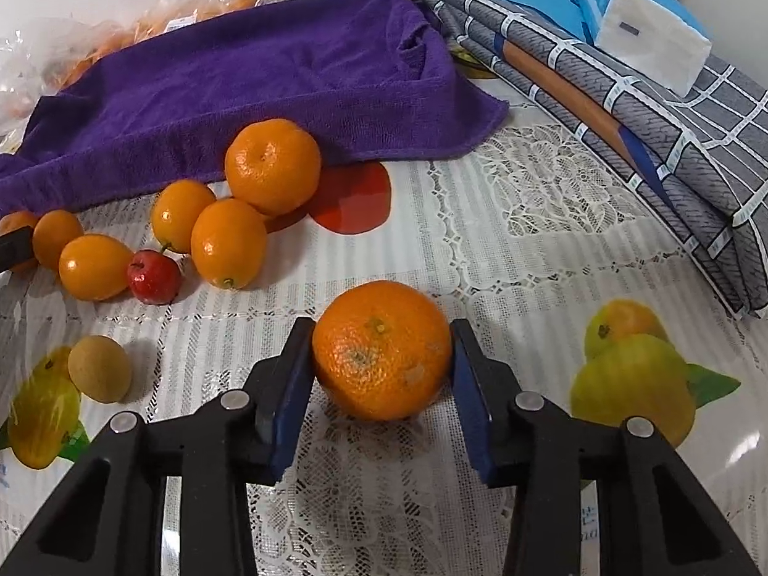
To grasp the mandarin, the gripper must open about 1.5 inches.
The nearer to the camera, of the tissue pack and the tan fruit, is the tan fruit.
